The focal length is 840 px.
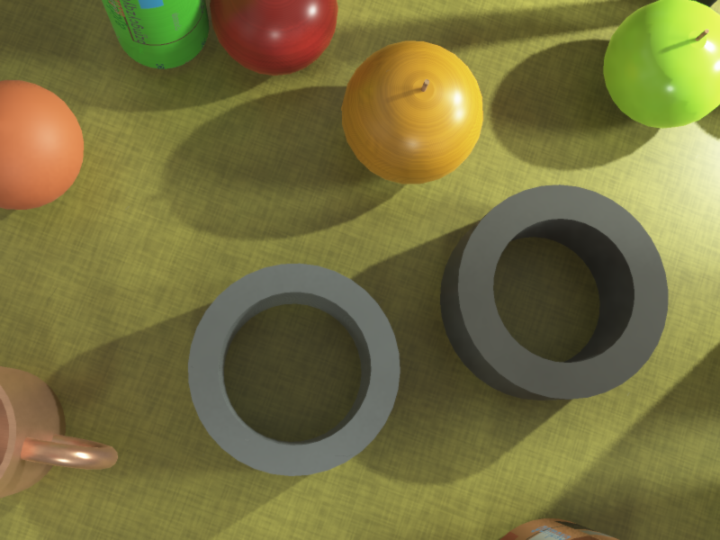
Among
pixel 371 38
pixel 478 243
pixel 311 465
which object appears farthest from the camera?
pixel 371 38

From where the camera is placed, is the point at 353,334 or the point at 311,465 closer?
the point at 311,465

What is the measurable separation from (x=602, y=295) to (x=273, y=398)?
19.7 centimetres

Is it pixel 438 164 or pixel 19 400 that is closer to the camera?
pixel 19 400

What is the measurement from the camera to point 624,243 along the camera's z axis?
446 mm

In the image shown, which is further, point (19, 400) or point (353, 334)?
point (353, 334)

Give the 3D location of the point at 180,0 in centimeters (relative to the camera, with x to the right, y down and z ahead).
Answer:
(-8.9, -13.3, 41.6)

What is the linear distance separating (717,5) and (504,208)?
21.9 centimetres

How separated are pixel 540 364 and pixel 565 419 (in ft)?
0.206

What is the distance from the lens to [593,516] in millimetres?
469

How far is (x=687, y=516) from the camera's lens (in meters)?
0.474

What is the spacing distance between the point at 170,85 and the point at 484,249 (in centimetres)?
20.4

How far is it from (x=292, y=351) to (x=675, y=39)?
0.878ft

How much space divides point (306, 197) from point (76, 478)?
0.645 feet

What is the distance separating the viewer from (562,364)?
0.432 meters

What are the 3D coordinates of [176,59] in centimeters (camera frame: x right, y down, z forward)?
(-10.3, -11.8, 47.3)

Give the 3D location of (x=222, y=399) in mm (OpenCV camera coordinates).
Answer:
(-67, 63, 412)

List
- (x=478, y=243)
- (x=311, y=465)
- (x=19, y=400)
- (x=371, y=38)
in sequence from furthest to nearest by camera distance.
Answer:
(x=371, y=38), (x=478, y=243), (x=311, y=465), (x=19, y=400)

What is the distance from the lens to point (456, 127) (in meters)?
0.431

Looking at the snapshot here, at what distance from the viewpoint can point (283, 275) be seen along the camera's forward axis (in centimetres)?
42.5

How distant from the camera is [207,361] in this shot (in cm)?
41.4

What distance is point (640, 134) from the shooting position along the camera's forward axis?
1.672 feet

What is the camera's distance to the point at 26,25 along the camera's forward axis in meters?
0.482
